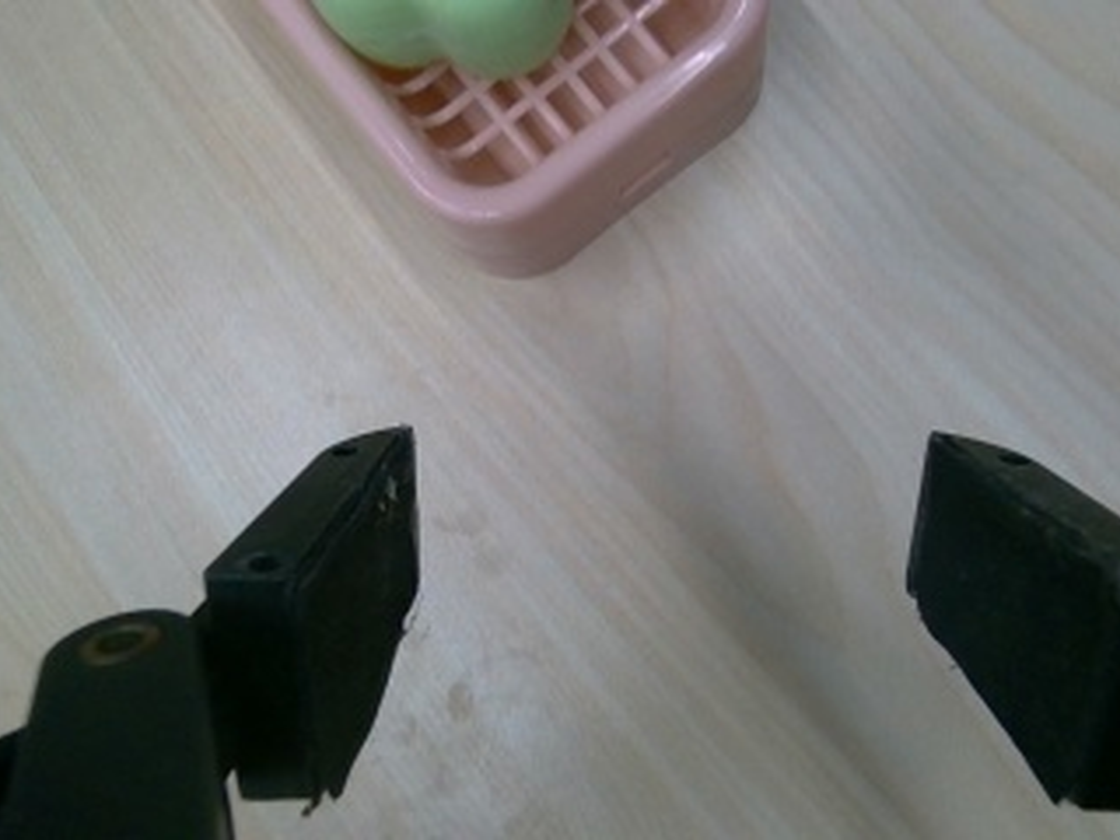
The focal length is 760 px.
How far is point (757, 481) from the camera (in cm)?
16.8
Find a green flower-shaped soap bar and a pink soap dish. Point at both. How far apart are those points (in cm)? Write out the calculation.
Green flower-shaped soap bar: pixel (495, 36), depth: about 14.0 cm
Pink soap dish: pixel (649, 92), depth: about 14.5 cm
Difference across the image: about 3.0 cm
Depth difference = 14.5 - 14.0 = 0.5 cm
Distance = sqrt(difference across the image^2 + depth difference^2) = sqrt(3.0^2 + 0.5^2) = 3.0 cm
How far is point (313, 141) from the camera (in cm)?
18.7
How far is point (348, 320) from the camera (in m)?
0.182
